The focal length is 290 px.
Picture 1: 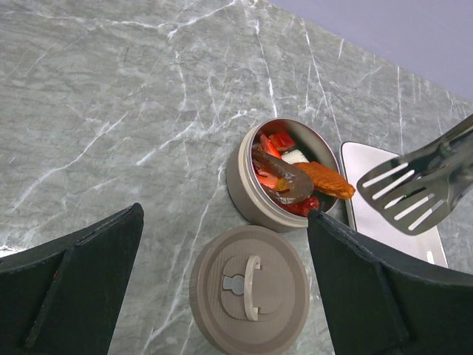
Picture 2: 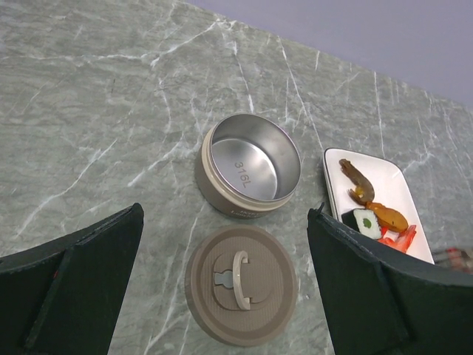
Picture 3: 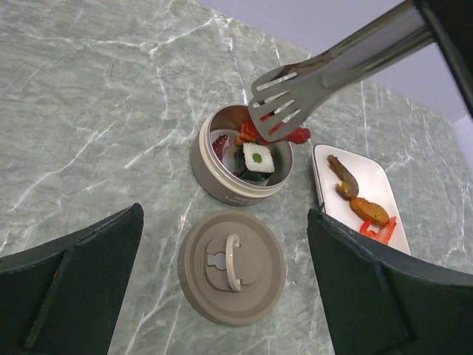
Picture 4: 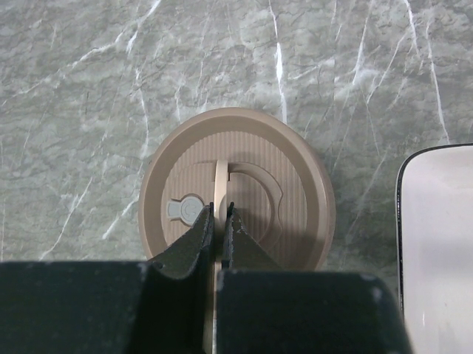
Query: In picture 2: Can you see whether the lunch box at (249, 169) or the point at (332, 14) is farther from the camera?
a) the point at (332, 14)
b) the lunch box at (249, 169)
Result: a)
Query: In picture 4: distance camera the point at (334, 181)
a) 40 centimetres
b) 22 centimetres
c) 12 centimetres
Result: b)
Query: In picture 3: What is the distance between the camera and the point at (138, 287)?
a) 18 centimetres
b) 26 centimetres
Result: b)
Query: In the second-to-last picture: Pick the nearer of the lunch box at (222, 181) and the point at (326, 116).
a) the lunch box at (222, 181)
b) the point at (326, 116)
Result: a)
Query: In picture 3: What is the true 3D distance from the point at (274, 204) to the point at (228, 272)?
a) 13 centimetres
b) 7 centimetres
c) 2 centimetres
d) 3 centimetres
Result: a)
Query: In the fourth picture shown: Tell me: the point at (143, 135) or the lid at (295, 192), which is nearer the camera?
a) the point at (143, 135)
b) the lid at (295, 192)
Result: b)
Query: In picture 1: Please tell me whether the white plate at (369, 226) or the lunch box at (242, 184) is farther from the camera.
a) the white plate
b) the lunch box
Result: a)
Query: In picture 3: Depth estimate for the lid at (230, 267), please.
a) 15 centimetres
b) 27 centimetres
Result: b)
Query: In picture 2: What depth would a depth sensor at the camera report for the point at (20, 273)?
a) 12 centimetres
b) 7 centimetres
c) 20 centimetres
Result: b)
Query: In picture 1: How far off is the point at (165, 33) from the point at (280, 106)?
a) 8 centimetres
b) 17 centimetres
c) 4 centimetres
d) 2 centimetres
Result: b)
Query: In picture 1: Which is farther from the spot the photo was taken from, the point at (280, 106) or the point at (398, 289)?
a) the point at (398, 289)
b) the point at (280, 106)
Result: b)
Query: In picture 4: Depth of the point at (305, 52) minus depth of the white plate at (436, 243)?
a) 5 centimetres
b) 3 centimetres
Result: a)
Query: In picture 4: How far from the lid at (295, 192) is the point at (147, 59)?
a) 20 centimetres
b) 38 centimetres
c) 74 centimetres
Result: a)
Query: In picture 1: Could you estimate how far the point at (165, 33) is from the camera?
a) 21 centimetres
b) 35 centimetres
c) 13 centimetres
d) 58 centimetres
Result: b)
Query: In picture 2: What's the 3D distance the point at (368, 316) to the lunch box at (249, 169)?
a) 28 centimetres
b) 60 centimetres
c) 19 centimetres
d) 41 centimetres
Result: a)
